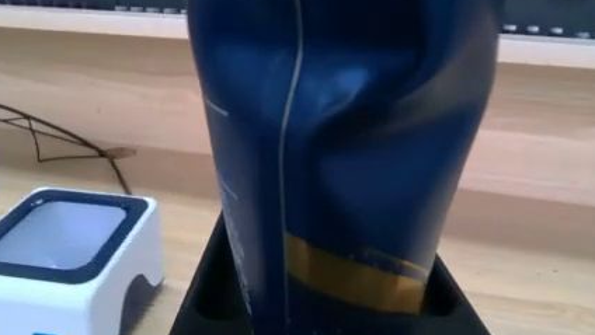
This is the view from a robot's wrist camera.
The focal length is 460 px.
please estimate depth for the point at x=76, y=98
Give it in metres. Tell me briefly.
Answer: From the viewpoint of this photo, the point at x=76, y=98 is 0.641 metres away.
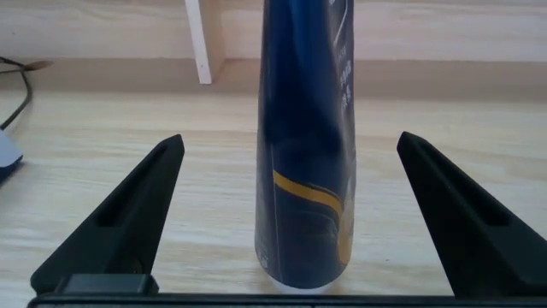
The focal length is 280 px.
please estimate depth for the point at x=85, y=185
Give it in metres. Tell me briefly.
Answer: From the viewpoint of this photo, the point at x=85, y=185 is 0.258 metres away.
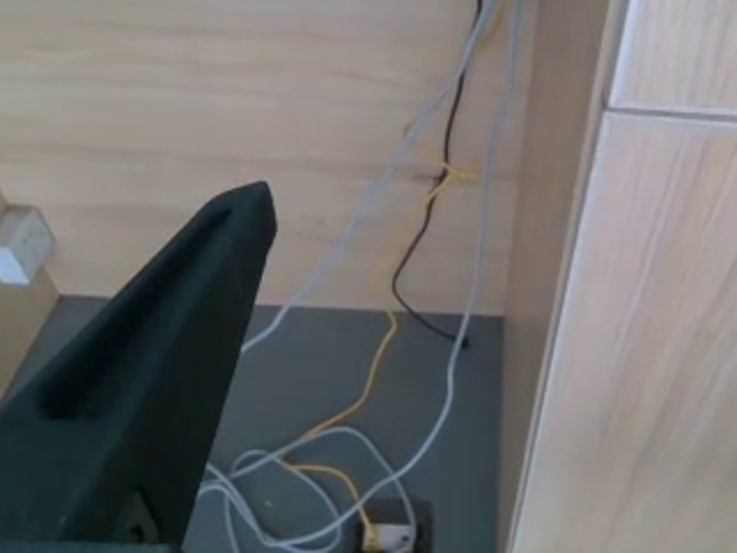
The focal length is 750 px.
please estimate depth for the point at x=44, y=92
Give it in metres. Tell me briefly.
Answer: From the viewpoint of this photo, the point at x=44, y=92 is 1.087 metres away.
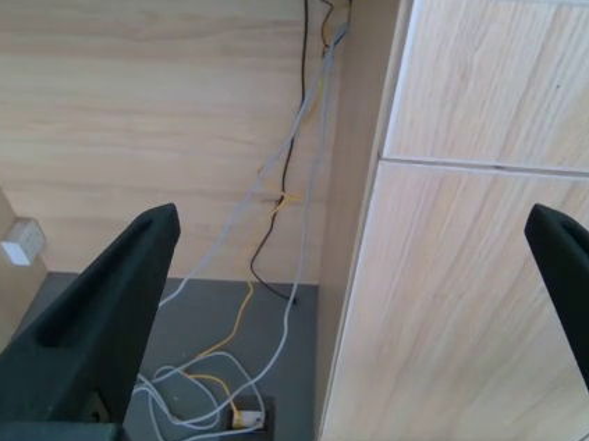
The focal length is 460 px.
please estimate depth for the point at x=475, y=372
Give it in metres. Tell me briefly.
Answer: From the viewpoint of this photo, the point at x=475, y=372 is 0.541 metres away.
